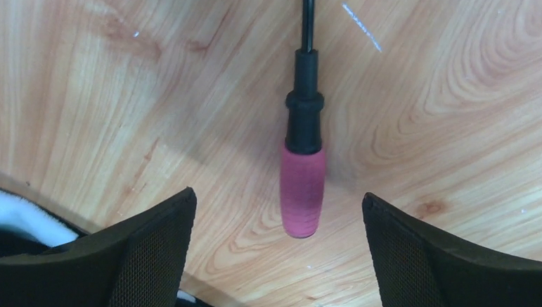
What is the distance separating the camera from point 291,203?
0.149 meters

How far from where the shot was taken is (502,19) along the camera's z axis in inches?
3.95

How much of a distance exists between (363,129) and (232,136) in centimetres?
6.3

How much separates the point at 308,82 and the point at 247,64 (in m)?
0.028

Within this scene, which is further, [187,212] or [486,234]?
[486,234]

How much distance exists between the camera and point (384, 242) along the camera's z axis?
111 millimetres

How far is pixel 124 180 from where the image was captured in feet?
0.618

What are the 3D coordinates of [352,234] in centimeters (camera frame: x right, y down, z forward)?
(5.0, 5.0, 18.4)

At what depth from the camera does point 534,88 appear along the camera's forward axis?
0.368ft

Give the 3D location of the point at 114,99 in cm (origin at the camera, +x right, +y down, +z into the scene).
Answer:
(-7.7, -2.6, 15.1)

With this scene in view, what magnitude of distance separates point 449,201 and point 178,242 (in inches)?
5.31

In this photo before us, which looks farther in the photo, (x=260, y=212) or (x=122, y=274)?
(x=260, y=212)

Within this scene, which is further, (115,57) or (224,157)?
(224,157)

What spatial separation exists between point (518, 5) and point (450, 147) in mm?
59

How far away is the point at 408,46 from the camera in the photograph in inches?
4.38

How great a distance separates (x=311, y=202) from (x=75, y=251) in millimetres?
99

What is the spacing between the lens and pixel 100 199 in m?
0.206

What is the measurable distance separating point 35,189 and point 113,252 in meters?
0.182

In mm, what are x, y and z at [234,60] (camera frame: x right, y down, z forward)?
(-15, -39, 127)

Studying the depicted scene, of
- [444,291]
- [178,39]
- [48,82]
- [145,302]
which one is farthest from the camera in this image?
[48,82]

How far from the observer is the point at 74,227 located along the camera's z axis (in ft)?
0.755

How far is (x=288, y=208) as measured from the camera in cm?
15.2

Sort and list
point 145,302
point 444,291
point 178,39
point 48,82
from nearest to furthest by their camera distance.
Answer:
point 444,291, point 145,302, point 178,39, point 48,82
